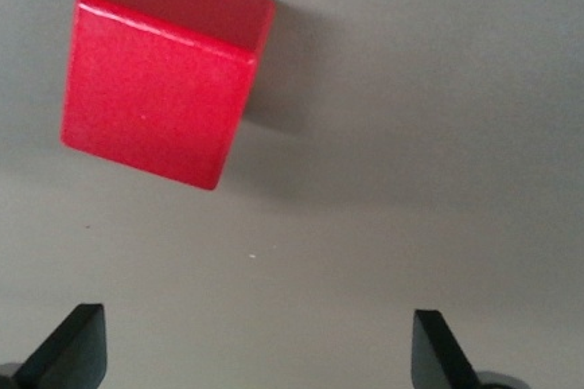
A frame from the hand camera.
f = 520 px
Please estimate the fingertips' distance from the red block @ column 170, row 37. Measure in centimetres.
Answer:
about 9.7 cm
